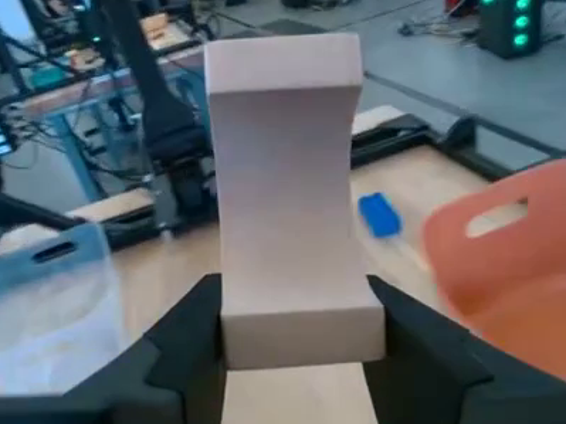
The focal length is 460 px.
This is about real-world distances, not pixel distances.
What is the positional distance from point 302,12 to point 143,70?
5383 millimetres

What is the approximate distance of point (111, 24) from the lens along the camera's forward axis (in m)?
0.572

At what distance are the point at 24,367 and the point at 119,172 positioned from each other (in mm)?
1924

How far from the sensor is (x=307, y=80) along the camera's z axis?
0.268 ft

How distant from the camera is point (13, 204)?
576 mm

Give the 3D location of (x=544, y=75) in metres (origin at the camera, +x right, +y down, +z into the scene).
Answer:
(1.570, -0.822, 2.866)

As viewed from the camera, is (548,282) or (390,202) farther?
(390,202)

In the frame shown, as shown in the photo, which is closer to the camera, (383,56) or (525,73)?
(525,73)

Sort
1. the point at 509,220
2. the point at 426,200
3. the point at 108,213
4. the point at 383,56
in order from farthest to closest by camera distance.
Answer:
the point at 383,56, the point at 108,213, the point at 426,200, the point at 509,220

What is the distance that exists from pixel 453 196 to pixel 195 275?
1.102 feet

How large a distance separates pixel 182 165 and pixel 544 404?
2.036 ft

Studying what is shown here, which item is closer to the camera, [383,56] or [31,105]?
[31,105]

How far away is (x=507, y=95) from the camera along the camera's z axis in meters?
2.748

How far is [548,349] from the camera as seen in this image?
37.9cm

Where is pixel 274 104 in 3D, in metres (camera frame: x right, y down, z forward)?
(-0.002, -0.019, 0.083)

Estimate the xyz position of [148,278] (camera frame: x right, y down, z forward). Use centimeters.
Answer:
(-17.3, 8.5, 57.6)

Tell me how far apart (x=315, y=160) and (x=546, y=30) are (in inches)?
156.54

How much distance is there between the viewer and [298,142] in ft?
0.292

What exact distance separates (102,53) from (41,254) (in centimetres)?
154.9

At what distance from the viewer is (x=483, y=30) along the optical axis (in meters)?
3.423

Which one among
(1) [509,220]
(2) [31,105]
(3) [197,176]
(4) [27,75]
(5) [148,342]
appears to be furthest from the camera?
(4) [27,75]

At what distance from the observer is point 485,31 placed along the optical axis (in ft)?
11.107

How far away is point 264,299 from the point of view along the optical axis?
84mm
